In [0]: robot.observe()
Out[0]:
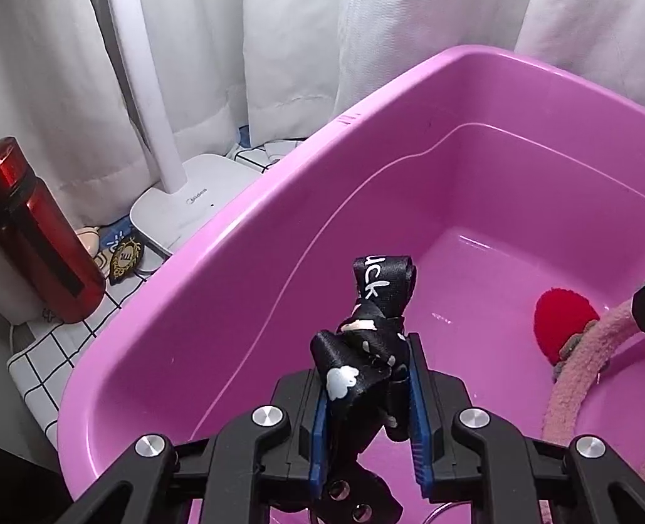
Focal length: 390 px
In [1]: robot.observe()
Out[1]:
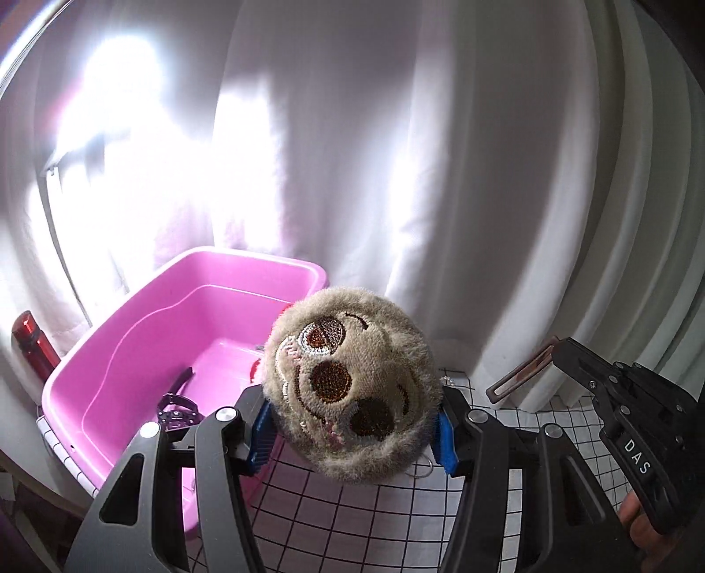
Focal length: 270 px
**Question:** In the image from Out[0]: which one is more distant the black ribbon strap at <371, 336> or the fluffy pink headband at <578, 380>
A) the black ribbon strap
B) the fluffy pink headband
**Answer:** B

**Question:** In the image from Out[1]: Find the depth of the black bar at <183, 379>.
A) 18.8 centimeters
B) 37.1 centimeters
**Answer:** B

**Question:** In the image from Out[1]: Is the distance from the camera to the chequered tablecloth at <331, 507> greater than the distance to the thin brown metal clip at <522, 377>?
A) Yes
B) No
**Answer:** A

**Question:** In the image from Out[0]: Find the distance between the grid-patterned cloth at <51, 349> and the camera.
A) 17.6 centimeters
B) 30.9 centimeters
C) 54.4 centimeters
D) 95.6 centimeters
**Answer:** B

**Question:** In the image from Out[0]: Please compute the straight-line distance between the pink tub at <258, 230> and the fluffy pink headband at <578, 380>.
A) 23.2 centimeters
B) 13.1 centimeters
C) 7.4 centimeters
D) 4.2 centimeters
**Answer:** A

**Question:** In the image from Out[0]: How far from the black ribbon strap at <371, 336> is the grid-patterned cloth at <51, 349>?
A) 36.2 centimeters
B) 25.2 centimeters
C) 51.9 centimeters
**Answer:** A

